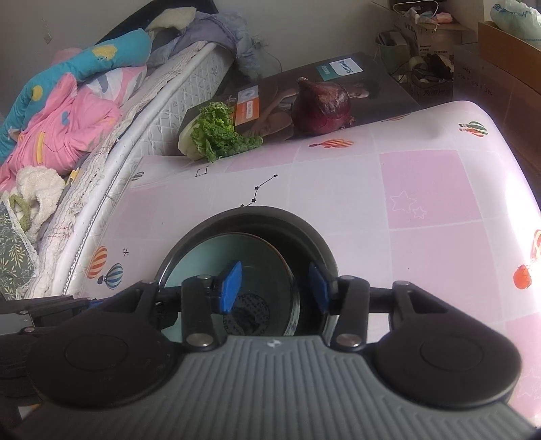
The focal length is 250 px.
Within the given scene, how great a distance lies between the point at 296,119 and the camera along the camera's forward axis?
39.2 cm

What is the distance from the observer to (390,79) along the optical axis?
45.9 centimetres

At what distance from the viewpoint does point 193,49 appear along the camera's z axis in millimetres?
905

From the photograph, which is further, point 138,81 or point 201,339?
point 138,81

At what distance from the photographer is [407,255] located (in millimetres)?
201

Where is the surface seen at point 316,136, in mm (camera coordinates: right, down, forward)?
(64, -107, 366)

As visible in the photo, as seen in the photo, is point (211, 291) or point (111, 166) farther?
point (111, 166)

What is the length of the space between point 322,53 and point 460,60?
3.078 ft

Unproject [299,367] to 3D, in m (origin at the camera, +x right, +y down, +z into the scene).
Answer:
(0.005, 0.035, 0.047)

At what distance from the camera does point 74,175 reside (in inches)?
21.25

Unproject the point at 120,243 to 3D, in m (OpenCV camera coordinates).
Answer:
(-0.245, 0.056, 0.347)

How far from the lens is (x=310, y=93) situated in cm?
36.0

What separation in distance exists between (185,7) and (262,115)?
1.20 metres

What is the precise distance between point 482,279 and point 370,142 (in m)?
0.21

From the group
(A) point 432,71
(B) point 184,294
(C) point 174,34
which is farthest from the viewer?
(C) point 174,34

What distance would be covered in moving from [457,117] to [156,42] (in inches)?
56.84

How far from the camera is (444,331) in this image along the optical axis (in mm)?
51

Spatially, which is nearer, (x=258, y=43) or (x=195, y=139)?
(x=195, y=139)

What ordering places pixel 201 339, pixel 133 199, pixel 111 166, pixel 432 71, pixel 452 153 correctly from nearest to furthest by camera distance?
pixel 201 339
pixel 452 153
pixel 133 199
pixel 111 166
pixel 432 71

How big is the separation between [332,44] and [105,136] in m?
1.29

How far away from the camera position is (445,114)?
0.958 feet

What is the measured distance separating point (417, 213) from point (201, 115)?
39.8 centimetres

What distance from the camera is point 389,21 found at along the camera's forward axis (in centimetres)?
102.7
